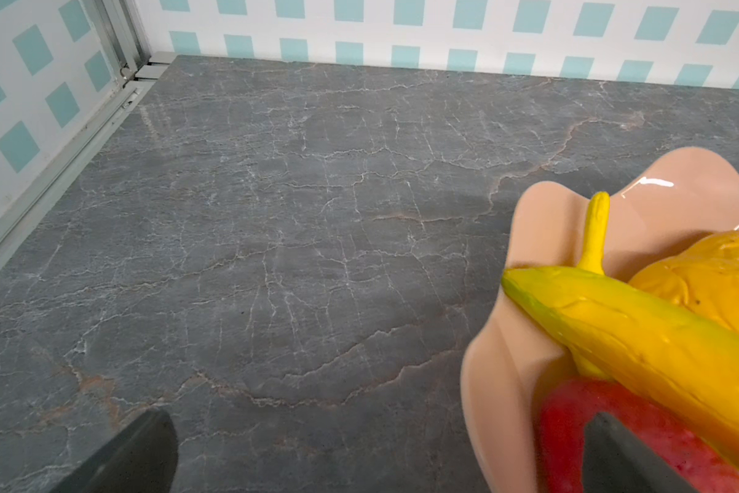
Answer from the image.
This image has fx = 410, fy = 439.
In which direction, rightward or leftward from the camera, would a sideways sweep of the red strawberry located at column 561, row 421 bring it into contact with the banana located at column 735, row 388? Rightward
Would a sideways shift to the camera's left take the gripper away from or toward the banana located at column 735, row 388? Away from
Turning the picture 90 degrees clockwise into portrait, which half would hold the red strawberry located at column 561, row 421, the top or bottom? Bottom
